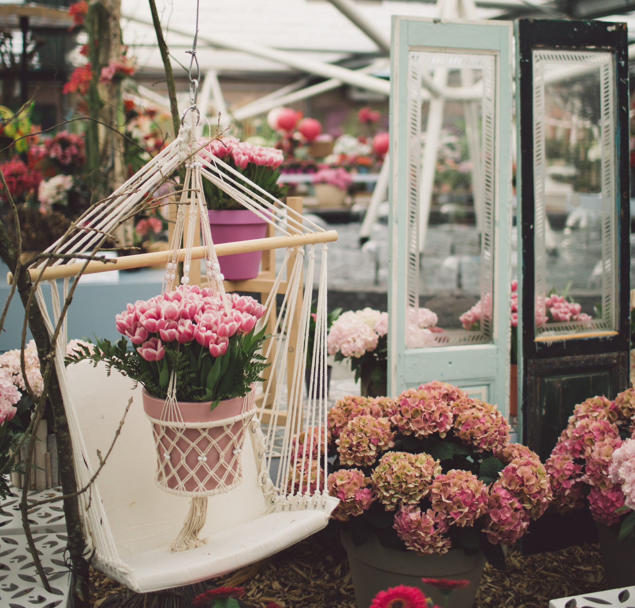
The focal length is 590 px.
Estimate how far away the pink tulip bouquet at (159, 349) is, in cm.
115.1
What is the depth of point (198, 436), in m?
1.22
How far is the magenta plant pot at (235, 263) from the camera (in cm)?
200.8
